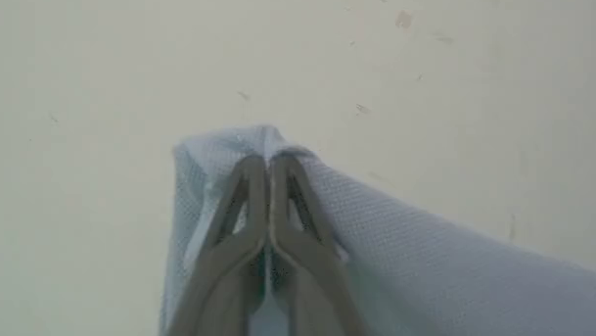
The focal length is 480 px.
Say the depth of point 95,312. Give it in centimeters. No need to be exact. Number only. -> 51
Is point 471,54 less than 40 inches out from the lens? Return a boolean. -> True
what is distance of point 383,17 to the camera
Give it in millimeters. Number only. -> 499
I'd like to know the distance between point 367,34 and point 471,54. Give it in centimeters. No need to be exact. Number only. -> 11
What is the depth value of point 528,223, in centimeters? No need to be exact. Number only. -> 52
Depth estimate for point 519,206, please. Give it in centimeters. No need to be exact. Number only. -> 52
